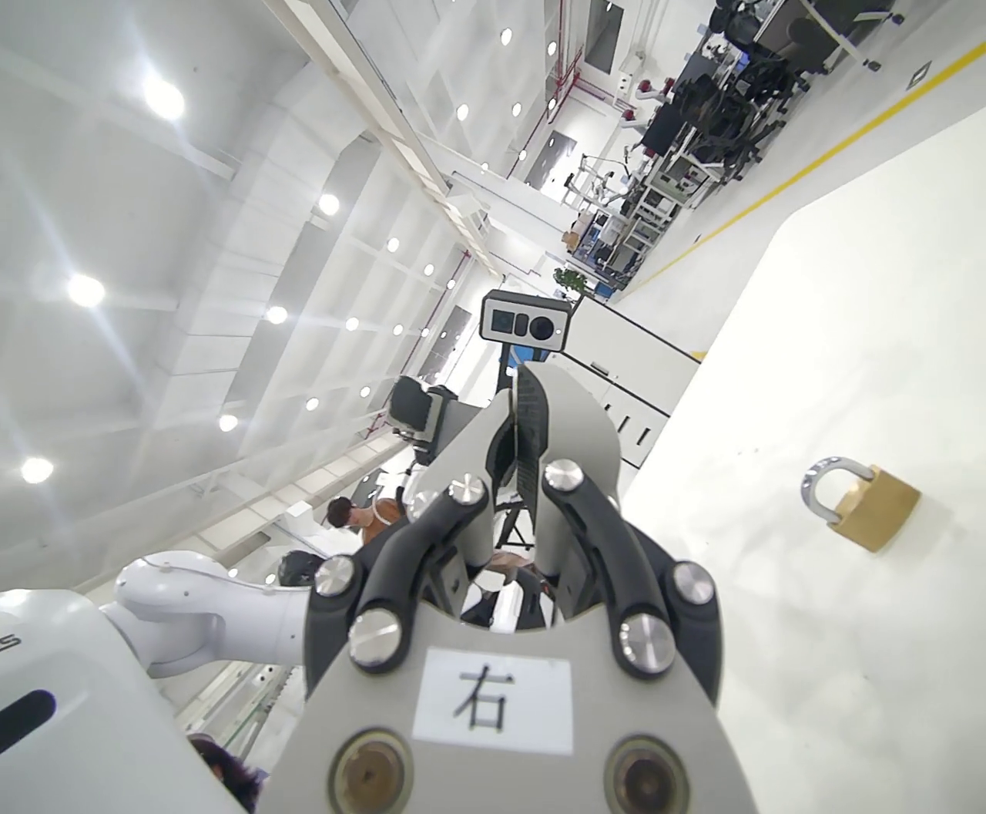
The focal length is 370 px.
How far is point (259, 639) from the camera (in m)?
0.444
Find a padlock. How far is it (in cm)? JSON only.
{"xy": [878, 504], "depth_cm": 19.6}
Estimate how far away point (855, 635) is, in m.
0.184
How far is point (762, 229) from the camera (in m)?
2.439
